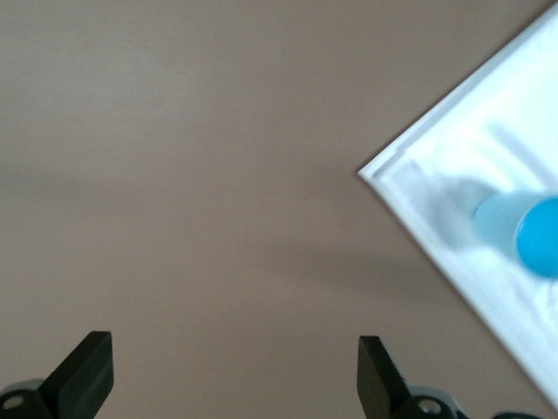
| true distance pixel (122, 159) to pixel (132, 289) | 12 cm. |
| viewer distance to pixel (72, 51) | 34 cm. |
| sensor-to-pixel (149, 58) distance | 35 cm. |
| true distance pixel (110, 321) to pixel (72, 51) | 24 cm. |
